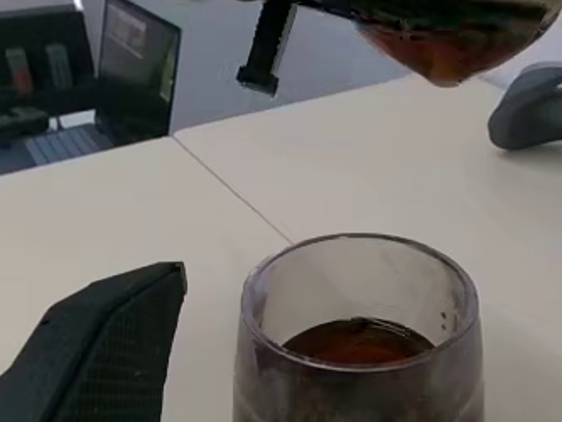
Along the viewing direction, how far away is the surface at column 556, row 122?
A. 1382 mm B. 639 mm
B. 639 mm
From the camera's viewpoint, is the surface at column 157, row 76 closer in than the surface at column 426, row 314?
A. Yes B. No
B. No
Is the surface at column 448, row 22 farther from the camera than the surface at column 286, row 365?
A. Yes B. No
A. Yes
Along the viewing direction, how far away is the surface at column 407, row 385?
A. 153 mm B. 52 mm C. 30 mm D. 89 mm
A. 153 mm
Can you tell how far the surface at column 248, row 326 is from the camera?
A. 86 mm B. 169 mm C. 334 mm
B. 169 mm
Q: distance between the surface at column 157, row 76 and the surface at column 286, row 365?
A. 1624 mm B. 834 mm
B. 834 mm
